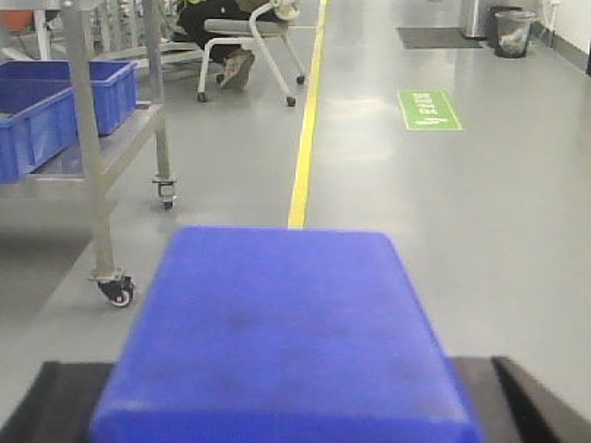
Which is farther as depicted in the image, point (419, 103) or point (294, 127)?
point (419, 103)

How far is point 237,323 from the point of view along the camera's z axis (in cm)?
9.1

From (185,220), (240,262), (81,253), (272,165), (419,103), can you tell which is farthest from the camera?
(419,103)

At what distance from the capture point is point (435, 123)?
11.317 ft

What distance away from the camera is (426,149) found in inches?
123.13

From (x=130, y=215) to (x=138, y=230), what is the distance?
137mm

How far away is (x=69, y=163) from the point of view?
2.054 m

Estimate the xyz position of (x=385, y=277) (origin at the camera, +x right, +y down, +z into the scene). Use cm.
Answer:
(1.3, 0.8, 10.4)

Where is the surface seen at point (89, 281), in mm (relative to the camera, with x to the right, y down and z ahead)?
(-571, 167, 2000)

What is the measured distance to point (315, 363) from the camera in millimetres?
84

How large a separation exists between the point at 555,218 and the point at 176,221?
1293 mm

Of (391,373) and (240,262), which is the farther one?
(240,262)

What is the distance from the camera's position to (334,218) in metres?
2.525

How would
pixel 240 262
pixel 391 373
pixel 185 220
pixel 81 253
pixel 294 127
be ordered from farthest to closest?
pixel 294 127, pixel 185 220, pixel 81 253, pixel 240 262, pixel 391 373

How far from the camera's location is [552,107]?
3.615 m

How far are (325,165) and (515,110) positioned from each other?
118.9cm

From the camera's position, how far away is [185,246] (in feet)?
0.365

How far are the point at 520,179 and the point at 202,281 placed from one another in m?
2.849

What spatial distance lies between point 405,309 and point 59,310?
2043 mm

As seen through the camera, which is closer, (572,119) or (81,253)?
(81,253)

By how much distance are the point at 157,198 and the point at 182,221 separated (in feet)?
0.786

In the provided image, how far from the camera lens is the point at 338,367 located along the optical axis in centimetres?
8.3

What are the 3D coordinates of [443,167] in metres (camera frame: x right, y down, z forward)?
(0.597, -0.219, 2.933)
